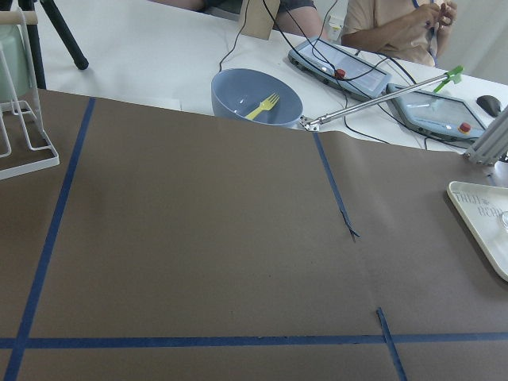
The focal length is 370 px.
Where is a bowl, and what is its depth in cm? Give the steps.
Location: (239, 89)
Endpoints: (211, 88), (302, 104)
Span in the image = √((302 - 211)² + (104 - 88)²) = 92 px
Actual span ≈ 19.4 cm
Depth = focal length · actual span / span in the image = 370 · 19.4 / 92 = 78.0 cm
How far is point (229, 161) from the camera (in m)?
0.592
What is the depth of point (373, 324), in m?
0.463
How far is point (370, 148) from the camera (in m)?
0.733
